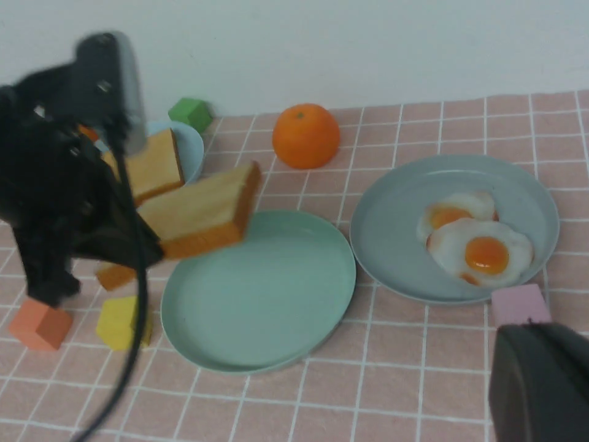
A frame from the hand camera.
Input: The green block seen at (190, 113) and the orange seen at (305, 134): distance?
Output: 19.9 centimeters
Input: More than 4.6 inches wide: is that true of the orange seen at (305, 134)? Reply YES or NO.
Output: NO
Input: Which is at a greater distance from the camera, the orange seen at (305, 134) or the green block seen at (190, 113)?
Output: the green block
